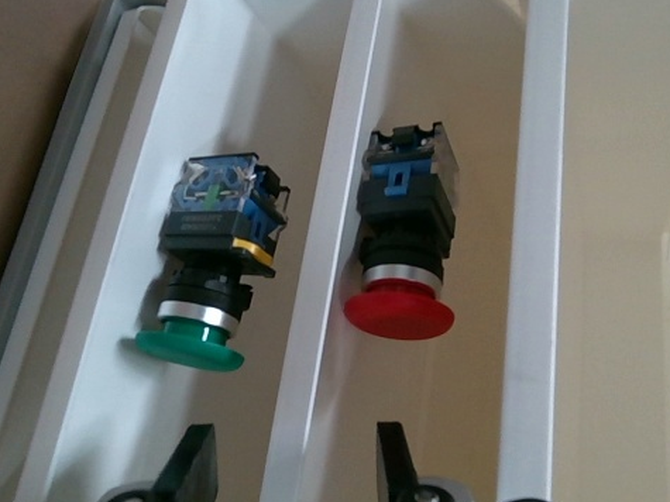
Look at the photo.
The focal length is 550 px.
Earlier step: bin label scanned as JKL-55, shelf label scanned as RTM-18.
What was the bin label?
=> The bin label was JKL-55.
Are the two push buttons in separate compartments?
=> Yes, they are.
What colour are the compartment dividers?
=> White
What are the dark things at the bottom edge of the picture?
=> They look like the black fingers of the gripper.
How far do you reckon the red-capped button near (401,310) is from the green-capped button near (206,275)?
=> about 6.9 centimetres
